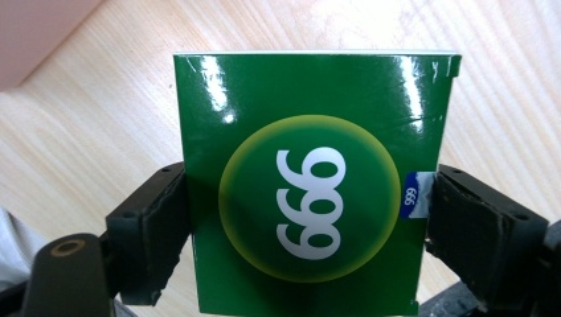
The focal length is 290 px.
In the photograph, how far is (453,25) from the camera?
0.177 meters

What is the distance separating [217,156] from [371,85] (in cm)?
4.6

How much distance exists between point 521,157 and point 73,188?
31.9 cm

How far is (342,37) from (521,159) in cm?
15.7

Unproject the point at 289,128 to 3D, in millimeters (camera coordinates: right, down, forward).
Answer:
(3, -8, 79)

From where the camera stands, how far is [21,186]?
7.85 inches

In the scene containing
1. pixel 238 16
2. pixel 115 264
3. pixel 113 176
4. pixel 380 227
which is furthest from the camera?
pixel 113 176

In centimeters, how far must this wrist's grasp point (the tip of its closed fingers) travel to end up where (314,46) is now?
10.1

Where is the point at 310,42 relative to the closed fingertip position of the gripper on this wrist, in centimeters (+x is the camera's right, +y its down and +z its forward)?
(1.0, -7.8, 6.5)

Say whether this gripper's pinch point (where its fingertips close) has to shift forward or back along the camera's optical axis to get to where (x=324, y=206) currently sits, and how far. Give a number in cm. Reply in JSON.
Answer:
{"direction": "back", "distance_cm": 2.8}

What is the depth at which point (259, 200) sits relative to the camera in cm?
8.5

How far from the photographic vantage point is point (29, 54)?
166mm

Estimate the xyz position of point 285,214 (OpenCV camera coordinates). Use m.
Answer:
(0.002, 0.017, 0.086)

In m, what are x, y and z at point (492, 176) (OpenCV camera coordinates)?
(0.155, 0.013, 0.207)

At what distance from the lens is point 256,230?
88mm

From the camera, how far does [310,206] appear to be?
8.4 centimetres

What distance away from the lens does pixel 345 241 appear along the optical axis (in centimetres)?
8.7

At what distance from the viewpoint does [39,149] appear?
19.2cm

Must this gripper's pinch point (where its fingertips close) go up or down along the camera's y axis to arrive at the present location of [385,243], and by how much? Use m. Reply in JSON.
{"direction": "down", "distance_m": 0.020}

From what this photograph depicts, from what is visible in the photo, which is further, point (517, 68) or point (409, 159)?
point (517, 68)

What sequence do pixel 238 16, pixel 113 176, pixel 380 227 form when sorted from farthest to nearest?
pixel 113 176
pixel 238 16
pixel 380 227

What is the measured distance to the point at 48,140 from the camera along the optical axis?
19.0cm

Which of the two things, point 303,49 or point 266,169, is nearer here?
point 266,169

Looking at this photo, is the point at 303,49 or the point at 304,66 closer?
the point at 304,66

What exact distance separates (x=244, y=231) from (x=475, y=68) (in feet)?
0.610

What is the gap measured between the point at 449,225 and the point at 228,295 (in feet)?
0.233

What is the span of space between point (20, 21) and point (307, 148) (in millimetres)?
187
